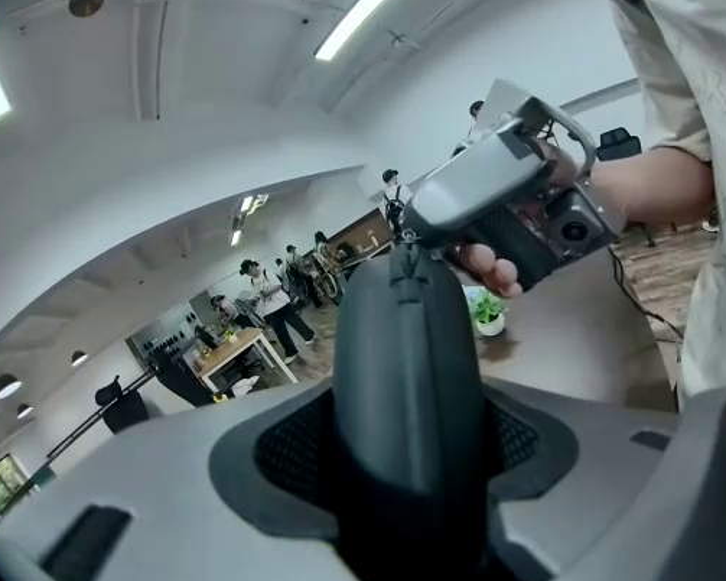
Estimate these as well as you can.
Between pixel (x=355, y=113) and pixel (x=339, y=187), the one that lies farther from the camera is pixel (x=339, y=187).
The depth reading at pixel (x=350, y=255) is 17.2 feet.
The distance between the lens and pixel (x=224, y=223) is 16.4 feet.
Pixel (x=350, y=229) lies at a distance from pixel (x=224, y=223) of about 10.7 feet.
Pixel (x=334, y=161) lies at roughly 9.6 feet from the camera.
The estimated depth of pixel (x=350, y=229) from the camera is 15.6 feet.
